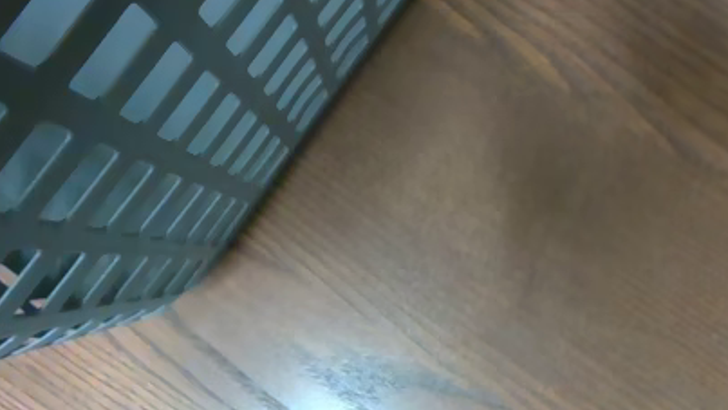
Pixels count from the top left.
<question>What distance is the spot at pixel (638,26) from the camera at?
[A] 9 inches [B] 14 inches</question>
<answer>B</answer>
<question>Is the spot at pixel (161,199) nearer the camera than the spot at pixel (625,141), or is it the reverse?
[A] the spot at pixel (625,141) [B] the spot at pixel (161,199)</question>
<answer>B</answer>
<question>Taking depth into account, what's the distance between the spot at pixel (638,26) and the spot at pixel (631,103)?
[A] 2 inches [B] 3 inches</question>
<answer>A</answer>
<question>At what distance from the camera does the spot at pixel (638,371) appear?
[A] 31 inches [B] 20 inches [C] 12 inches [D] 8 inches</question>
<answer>C</answer>
